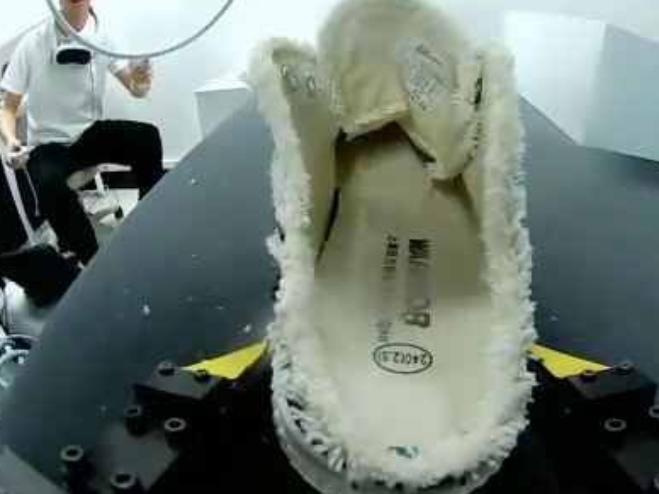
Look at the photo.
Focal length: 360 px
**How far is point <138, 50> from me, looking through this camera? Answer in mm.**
~1477 mm.

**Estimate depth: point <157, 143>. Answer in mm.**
~1268 mm.

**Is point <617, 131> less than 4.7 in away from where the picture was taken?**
No.

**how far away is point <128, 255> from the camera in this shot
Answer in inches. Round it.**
~7 in.

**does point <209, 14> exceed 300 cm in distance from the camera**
No.

